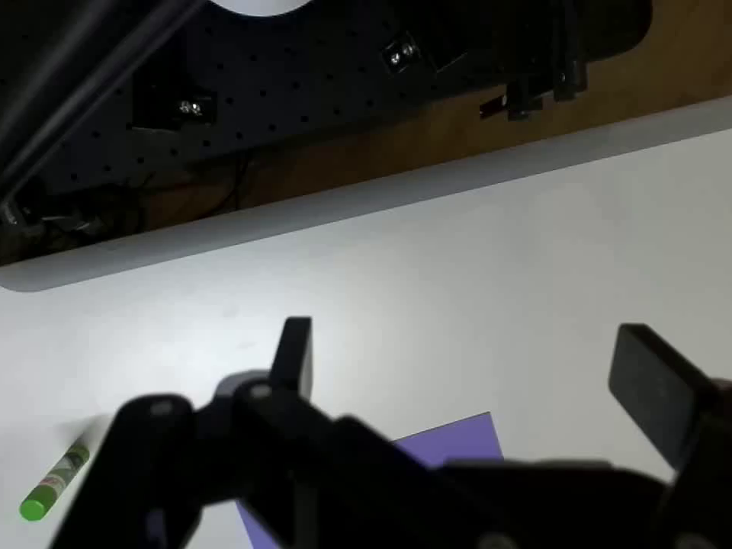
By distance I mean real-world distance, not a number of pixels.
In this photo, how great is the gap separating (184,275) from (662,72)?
143.1 cm

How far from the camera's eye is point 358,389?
655 mm

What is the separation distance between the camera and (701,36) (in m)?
1.492

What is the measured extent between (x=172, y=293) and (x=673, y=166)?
580 millimetres

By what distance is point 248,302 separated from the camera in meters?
0.622

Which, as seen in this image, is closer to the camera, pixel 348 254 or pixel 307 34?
pixel 307 34

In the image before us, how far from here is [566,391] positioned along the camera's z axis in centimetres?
68.2

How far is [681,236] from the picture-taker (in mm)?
657

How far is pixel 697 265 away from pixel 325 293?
1.441ft

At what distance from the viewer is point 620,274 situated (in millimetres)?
659

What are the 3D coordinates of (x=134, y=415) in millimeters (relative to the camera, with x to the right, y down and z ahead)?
(-44, 26, 105)

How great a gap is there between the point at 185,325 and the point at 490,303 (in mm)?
347

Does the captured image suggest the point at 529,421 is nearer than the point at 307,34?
No

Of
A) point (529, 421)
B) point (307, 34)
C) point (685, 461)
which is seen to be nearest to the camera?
point (685, 461)

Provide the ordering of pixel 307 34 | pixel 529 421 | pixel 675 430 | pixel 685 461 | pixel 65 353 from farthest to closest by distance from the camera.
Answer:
1. pixel 529 421
2. pixel 65 353
3. pixel 307 34
4. pixel 675 430
5. pixel 685 461

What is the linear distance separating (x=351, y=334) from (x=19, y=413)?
383mm

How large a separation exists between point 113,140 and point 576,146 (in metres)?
0.502

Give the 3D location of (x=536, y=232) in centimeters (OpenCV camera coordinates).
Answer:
(19.4, -4.8, 63.9)

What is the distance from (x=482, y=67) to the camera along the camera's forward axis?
1.928 feet

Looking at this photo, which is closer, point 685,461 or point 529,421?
point 685,461

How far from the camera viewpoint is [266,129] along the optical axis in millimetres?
585

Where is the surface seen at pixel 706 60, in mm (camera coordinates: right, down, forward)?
(906, -570, 1503)

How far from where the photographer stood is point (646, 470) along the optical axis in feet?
2.338
